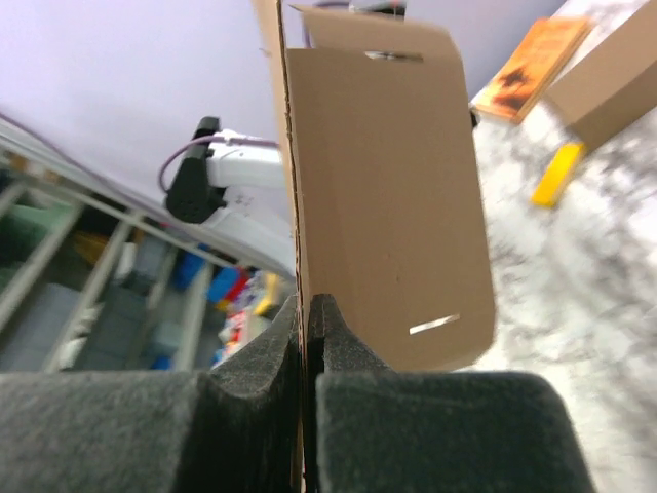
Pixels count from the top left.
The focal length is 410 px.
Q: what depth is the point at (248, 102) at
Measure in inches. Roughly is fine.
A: 31 inches.
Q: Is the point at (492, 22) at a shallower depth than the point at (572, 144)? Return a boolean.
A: False
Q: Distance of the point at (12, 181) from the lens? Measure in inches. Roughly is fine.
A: 88 inches.
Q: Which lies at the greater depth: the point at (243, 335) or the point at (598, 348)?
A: The point at (243, 335).
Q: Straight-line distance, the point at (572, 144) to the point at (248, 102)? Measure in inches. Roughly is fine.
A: 22 inches.
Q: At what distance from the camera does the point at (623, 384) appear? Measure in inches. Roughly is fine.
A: 15 inches.
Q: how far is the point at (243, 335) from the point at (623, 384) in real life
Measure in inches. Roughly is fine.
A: 31 inches.
